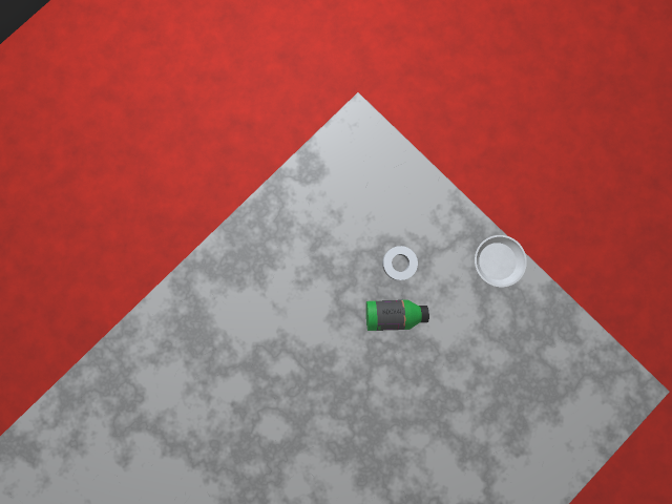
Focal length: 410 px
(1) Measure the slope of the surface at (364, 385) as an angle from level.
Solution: 0°
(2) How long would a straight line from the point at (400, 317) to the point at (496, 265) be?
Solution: 211 mm
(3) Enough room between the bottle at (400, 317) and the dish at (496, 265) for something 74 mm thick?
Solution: yes
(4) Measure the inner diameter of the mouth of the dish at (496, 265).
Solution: 87 mm
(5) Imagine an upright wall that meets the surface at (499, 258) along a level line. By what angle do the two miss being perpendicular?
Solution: 0°
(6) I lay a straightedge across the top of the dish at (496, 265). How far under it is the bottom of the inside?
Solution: 13 mm
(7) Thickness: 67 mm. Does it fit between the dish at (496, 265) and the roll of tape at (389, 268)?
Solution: yes
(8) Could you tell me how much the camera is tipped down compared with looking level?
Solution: 85°
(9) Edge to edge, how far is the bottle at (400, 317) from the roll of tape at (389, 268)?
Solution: 35 mm
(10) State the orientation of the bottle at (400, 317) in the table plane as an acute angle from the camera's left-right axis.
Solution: 2°
